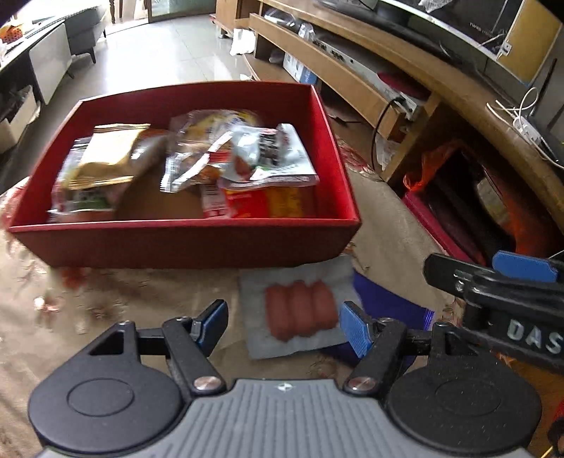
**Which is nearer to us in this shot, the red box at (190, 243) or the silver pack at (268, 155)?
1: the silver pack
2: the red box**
2

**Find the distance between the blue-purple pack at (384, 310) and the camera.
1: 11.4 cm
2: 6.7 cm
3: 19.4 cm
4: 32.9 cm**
3

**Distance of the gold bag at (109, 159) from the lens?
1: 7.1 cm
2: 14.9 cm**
2

